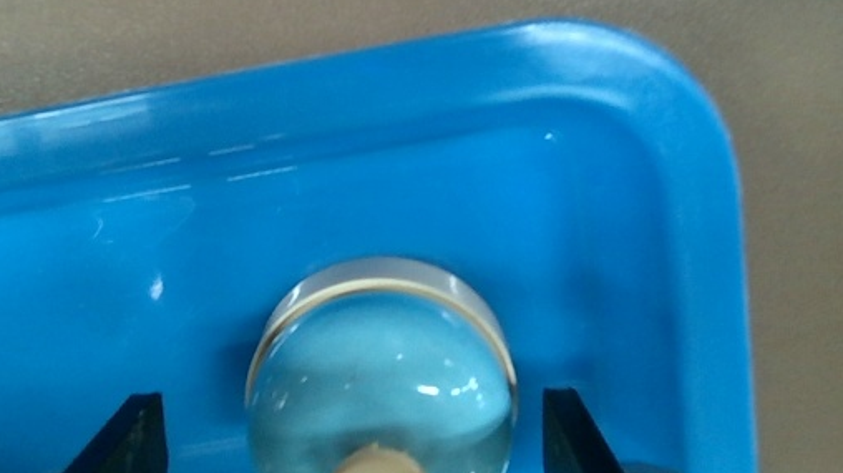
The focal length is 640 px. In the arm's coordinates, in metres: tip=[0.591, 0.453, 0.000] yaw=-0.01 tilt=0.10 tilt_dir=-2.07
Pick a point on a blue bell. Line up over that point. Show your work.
Blue bell: at (384, 399)
Where the gripper would land: (353, 402)
Offset right in the picture ~ 0.010 m
Offset up in the picture ~ 0.022 m
Picture right, in the arm's axes = (cos(yaw), sin(yaw)) = (cos(-0.01), sin(-0.01)) = (1.000, -0.010)
Picture up, in the arm's axes = (-sin(yaw), cos(yaw)) = (0.010, 1.000)
Move = offset right * picture right + offset up * picture up = 0.010 * (1.000, -0.010) + 0.022 * (0.010, 1.000) = (0.010, 0.022) m
Target = tip + move = (0.591, 0.453) + (0.010, 0.022) = (0.601, 0.475) m
Distance to move = sqrt(0.010**2 + 0.022**2) = 0.024 m
Already lined up (within 0.02 m)? 0.024 >= 0.02, so no
